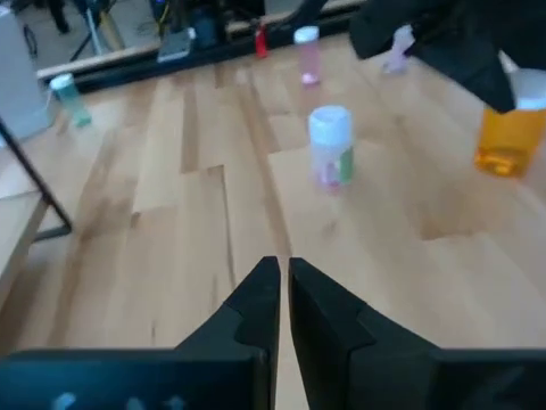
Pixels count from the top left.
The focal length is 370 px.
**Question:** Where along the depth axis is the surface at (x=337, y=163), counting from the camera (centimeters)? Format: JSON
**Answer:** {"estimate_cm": 29}

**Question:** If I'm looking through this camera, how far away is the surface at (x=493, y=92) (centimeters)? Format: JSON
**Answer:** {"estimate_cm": 25}

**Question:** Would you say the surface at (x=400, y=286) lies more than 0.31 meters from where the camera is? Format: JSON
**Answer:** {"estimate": false}

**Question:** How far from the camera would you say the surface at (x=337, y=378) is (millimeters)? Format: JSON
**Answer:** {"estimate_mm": 63}

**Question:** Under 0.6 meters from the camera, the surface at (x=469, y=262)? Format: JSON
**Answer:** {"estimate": true}

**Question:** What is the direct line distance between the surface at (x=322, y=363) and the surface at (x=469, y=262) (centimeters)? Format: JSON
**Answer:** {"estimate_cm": 20}

